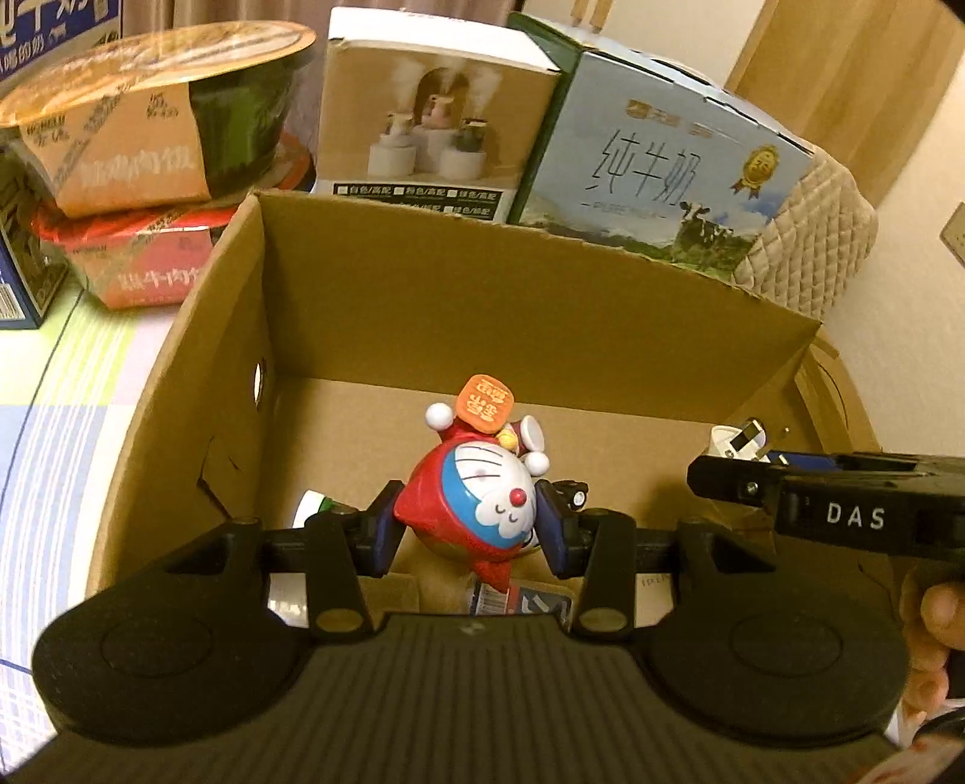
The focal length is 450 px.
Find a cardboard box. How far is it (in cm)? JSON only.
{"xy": [433, 107], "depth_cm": 21.4}
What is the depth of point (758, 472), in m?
0.14
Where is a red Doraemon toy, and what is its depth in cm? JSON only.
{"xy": [467, 499], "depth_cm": 12.7}
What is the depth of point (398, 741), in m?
0.04
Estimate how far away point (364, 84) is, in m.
0.19
